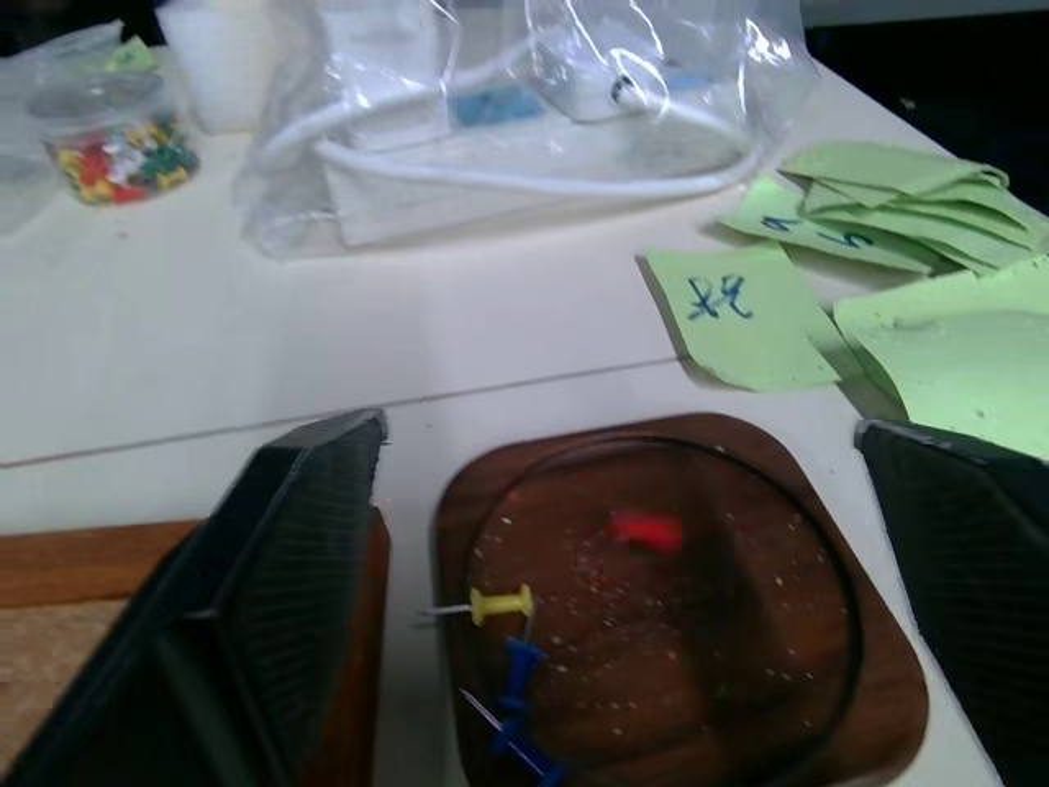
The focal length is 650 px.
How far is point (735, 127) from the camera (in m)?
0.268
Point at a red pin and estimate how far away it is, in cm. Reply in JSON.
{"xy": [646, 527], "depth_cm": 15.3}
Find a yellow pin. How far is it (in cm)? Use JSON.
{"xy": [500, 607], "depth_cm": 13.9}
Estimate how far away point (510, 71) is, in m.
0.233
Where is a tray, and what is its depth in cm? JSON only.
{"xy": [772, 722], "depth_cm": 12.2}
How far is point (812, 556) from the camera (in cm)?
14.7
